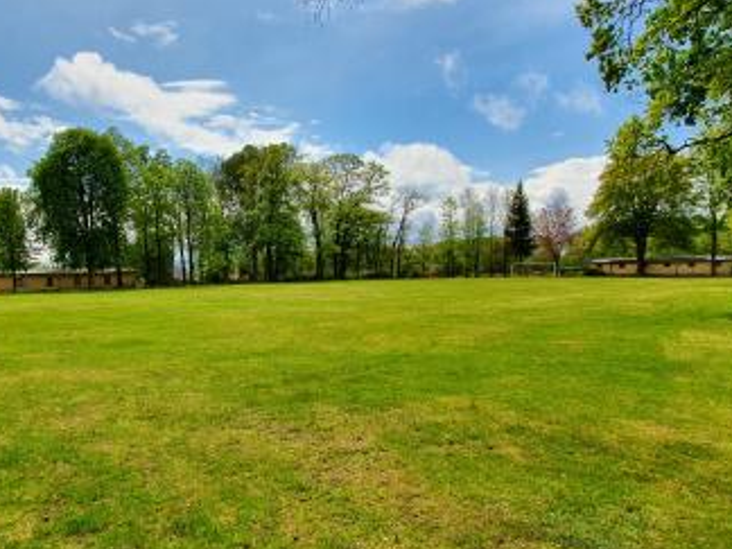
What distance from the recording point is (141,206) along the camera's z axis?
2534 inches

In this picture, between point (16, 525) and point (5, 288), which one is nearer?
point (16, 525)

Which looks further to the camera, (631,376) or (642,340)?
(642,340)

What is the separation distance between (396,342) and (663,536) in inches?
341

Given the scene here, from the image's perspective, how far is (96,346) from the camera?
11.4 m

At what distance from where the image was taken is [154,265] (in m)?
69.6

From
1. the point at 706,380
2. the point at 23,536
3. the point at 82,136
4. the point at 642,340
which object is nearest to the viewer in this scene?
the point at 23,536

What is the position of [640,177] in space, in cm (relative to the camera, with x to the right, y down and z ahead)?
(974, -339, 2282)

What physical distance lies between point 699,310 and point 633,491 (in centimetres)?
1672

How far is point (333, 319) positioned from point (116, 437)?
38.9 feet

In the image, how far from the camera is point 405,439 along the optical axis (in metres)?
5.92

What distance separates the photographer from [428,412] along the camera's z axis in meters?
6.94

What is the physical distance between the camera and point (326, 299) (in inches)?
1114

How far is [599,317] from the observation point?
17.3 meters

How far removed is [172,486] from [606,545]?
325 centimetres

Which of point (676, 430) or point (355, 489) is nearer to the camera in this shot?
point (355, 489)

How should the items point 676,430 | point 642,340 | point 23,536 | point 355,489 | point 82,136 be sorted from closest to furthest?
point 23,536 < point 355,489 < point 676,430 < point 642,340 < point 82,136

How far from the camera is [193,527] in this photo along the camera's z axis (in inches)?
148

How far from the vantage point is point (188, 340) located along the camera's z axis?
1259 centimetres

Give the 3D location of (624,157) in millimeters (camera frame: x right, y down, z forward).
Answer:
(7919, -3580, 19697)

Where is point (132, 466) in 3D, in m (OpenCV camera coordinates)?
(-2.18, 1.78, 4.81)

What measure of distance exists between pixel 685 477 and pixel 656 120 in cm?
1463

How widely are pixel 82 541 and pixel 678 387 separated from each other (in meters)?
7.98
